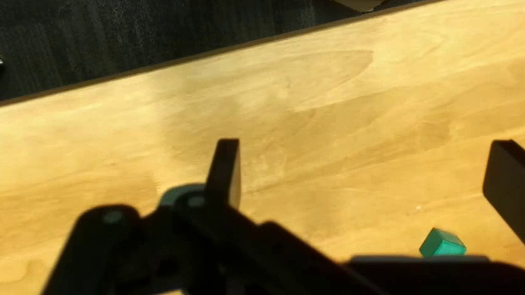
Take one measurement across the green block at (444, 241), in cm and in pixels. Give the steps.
Physical size ≈ 4.1 cm
Opposite edges: (423, 242), (460, 241)
Size in the image = √((460 - 423)² + (242 - 241)²) = 37 px
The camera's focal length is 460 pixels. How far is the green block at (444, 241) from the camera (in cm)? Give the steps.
Distance = focal length × physical size / size in the image = 460 × 4.1 / 37 = 51.0 cm
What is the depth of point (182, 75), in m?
0.404
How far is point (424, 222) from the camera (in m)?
0.513
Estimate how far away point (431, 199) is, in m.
0.502
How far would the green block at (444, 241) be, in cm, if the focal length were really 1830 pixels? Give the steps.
Distance = focal length × physical size / size in the image = 1830 × 4.1 / 37 = 202.8 cm
